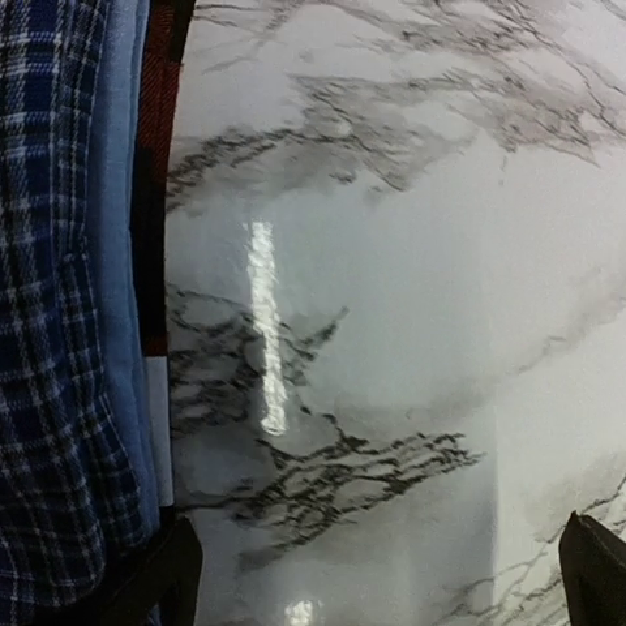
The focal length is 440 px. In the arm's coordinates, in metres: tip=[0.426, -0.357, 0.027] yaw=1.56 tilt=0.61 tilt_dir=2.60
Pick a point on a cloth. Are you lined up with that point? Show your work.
Cloth: pixel (44, 489)
Going straight down, the gripper lands at: (357, 524)
Error right in the image ≈ -0.063 m
Error up in the image ≈ 0.024 m
Image right, in the arm's axes = (cos(yaw), sin(yaw)) = (cos(1.56), sin(1.56)) = (0.011, 1.000)
Image up, in the arm's axes = (-sin(yaw), cos(yaw)) = (-1.000, 0.011)
Move = error right · image right + error up · image up = -0.063 · (0.011, 1.000) + 0.024 · (-1.000, 0.011) = (-0.025, -0.063) m
New position = tip + move = (0.426, -0.357) + (-0.025, -0.063) = (0.401, -0.420) m
Distance to move = √((-0.025)² + (-0.063)²) = 0.068 m
Lined up (within 0.02 m)? 0.068 ≥ 0.02, so no
